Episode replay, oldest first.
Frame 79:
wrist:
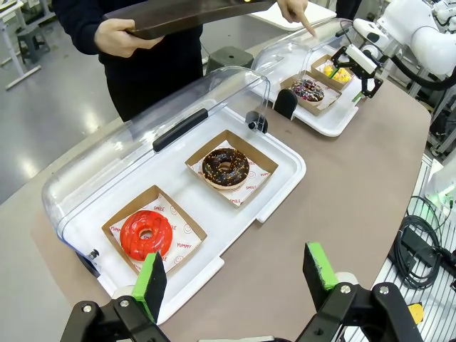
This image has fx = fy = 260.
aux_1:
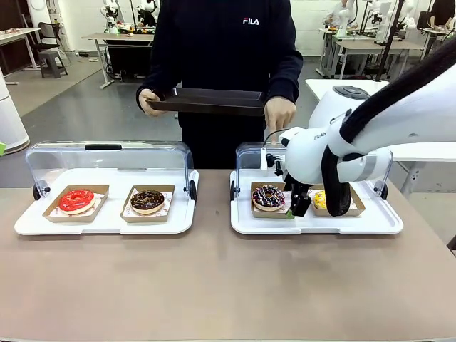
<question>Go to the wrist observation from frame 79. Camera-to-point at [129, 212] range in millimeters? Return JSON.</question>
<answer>{"answer_mm": 447}</answer>
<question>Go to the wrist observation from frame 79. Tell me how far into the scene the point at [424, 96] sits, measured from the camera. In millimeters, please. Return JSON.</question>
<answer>{"answer_mm": 1915}</answer>
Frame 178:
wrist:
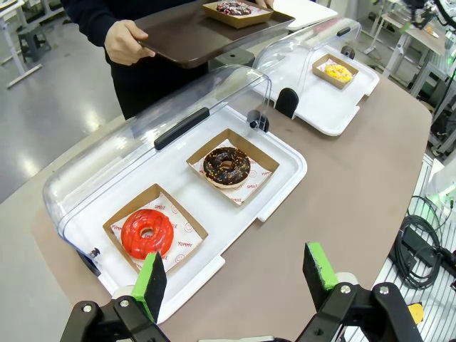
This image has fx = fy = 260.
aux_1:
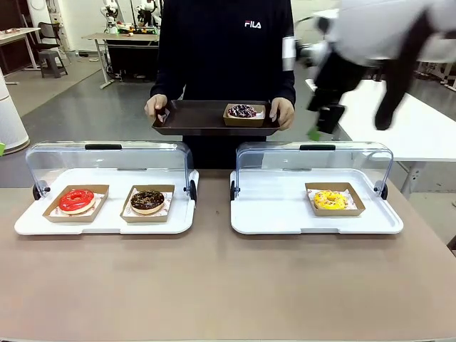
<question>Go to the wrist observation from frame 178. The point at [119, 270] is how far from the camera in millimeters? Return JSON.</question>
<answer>{"answer_mm": 391}</answer>
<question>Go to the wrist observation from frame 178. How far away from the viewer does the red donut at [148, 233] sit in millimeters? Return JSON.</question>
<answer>{"answer_mm": 419}</answer>
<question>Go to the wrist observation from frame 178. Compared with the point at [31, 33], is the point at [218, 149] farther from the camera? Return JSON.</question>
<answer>{"answer": false}</answer>
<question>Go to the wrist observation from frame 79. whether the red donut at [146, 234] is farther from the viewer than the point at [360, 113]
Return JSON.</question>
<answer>{"answer": false}</answer>
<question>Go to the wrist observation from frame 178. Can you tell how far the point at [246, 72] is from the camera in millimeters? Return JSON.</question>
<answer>{"answer_mm": 447}</answer>
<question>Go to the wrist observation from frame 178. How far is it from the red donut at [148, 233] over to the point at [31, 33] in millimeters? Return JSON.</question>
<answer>{"answer_mm": 3156}</answer>
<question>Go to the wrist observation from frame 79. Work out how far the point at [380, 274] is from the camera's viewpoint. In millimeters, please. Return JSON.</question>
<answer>{"answer_mm": 571}</answer>
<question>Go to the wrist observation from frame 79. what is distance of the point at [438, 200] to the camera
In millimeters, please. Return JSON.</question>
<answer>{"answer_mm": 689}</answer>
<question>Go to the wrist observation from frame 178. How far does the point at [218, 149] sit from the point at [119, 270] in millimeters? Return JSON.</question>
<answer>{"answer_mm": 300}</answer>
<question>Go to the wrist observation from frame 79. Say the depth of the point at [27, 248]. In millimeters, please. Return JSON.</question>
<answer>{"answer_mm": 1084}</answer>
